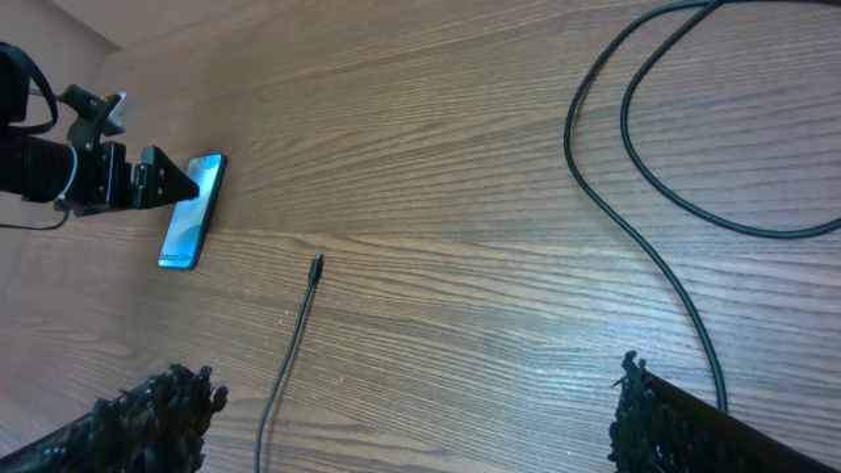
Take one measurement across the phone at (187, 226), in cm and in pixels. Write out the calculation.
Actual size ≈ 15.6 cm
Edges: (175, 269), (209, 155)
Apparent size = √((209 − 175)² + (269 − 155)²) = 119 px
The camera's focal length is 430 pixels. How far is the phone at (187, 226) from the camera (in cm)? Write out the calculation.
Distance = focal length × actual size / apparent size = 430 × 15.6 / 119 = 56.4 cm
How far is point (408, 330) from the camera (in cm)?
36.3
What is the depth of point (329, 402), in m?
0.378
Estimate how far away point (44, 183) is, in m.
0.392
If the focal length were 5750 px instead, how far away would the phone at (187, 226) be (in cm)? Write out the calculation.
Distance = focal length × actual size / apparent size = 5750 × 15.6 / 119 = 753.8 cm
